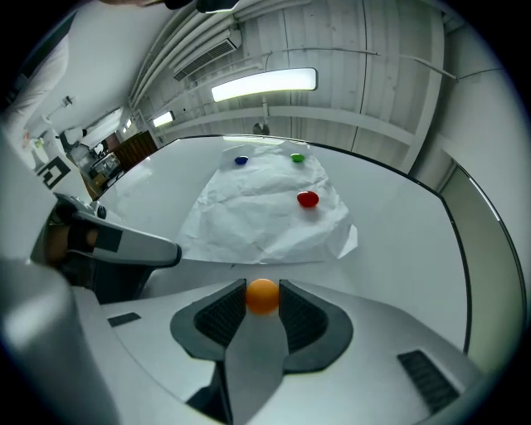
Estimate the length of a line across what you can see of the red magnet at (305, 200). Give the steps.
Physical size ~ 3.0 cm
Endpoints: (297, 200), (319, 200)
Size in pixels = 319 - 297 = 22 px
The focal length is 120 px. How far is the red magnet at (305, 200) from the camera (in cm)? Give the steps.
Depth = focal length * physical size / size in pixels = 120 * 3.0 / 22 = 16.4 cm
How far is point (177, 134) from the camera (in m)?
2.333
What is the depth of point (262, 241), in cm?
14.0
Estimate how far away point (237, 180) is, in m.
0.224
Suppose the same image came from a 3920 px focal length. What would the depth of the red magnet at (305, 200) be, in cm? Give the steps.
Depth = focal length * physical size / size in pixels = 3920 * 3.0 / 22 = 534.5 cm
